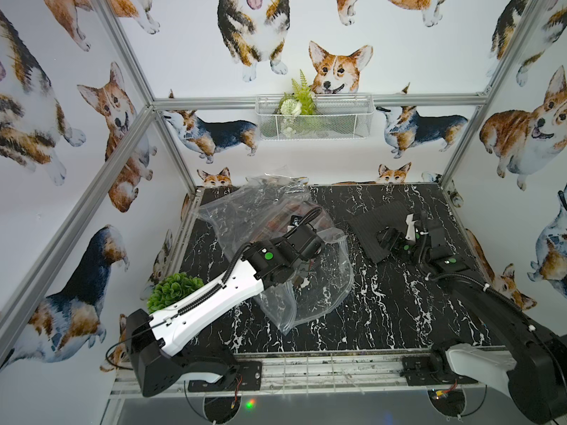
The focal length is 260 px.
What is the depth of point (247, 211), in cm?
115.1
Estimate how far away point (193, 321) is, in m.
0.419
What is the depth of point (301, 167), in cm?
121.8
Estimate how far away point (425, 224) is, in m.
0.658
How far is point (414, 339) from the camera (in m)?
0.819
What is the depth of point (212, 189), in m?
1.247
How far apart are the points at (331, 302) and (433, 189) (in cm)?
73.9
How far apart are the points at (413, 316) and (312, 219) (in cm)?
51.6
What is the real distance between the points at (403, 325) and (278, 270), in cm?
56.8
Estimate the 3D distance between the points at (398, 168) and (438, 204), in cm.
23.8
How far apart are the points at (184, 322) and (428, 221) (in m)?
0.588
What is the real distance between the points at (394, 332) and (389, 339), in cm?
2.8
